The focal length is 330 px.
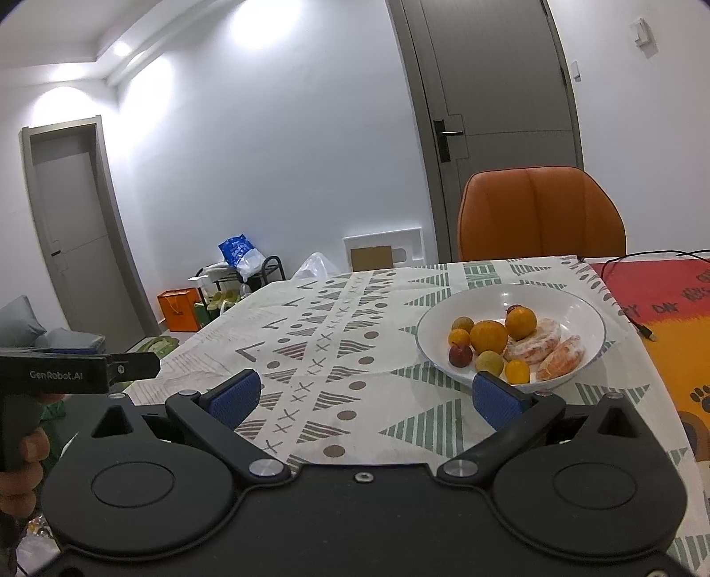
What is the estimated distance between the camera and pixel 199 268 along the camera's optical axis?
233.2 cm

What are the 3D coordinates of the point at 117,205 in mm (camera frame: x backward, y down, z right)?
(-2134, -733, -2058)

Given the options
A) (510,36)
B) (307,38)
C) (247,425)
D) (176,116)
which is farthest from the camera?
(176,116)

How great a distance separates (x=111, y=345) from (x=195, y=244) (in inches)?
45.78

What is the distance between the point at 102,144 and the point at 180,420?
3.065 m

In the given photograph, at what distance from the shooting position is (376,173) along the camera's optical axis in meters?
1.748

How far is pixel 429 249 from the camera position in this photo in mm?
1837

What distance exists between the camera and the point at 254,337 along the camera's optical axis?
48.4 centimetres

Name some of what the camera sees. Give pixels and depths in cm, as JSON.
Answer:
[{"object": "patterned tablecloth", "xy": [337, 337], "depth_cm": 43.4}, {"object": "white bowl", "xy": [577, 306], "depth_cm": 32.8}, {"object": "orange chair", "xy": [542, 213], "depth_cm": 78.1}]

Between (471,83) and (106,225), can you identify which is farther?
(106,225)

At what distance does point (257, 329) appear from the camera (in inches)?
20.67

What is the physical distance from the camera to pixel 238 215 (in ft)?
6.812

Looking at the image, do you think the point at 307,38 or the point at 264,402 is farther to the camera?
the point at 307,38

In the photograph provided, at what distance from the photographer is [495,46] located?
128.4 centimetres

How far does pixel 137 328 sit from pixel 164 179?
4.362 feet

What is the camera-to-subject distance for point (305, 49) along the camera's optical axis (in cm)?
153.1

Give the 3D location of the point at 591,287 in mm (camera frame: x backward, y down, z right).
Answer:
(-395, -8, 326)

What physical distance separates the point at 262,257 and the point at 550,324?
1965 millimetres
